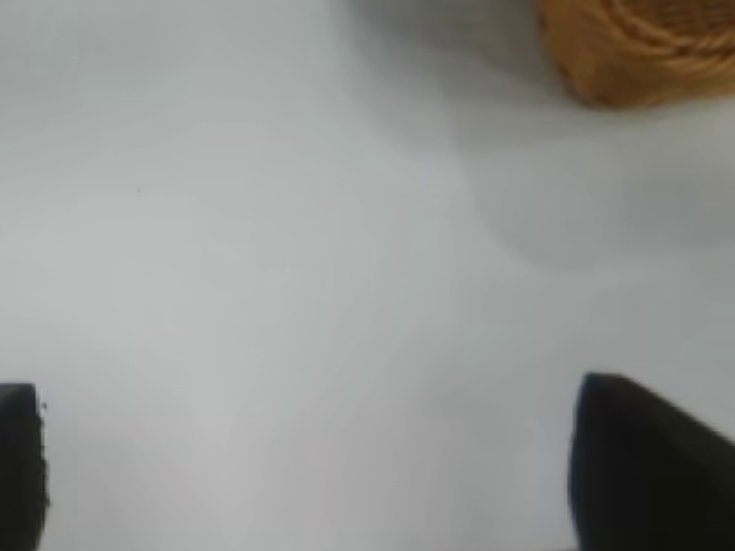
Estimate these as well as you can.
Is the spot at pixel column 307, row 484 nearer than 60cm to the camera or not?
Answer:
yes
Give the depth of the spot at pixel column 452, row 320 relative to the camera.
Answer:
37.0cm
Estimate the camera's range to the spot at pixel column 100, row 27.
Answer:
39.5cm
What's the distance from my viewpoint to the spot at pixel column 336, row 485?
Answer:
34.0cm
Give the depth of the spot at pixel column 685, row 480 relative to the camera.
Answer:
9.5cm
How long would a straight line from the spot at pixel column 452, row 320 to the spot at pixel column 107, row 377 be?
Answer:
13.5cm
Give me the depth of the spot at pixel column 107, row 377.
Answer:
34.2cm
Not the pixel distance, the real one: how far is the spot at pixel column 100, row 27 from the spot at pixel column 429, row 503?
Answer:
24.2cm
